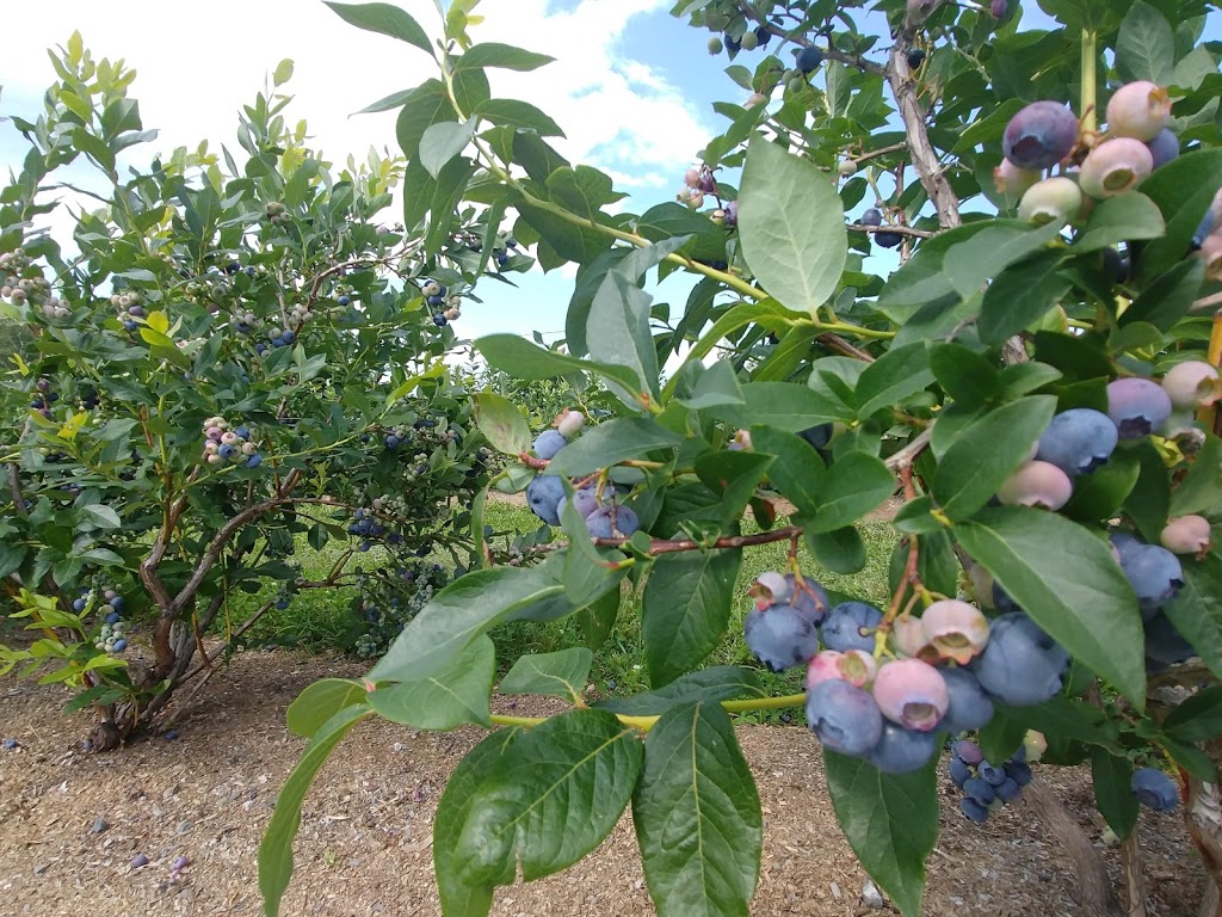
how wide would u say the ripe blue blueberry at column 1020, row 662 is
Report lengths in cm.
1.7cm
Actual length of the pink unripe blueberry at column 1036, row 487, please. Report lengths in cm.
1.4cm
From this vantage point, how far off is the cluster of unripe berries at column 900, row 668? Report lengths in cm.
16.4cm
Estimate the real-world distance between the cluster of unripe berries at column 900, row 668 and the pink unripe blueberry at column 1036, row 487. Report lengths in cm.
4.1cm
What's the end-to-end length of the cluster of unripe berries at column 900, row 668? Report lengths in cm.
5.9cm
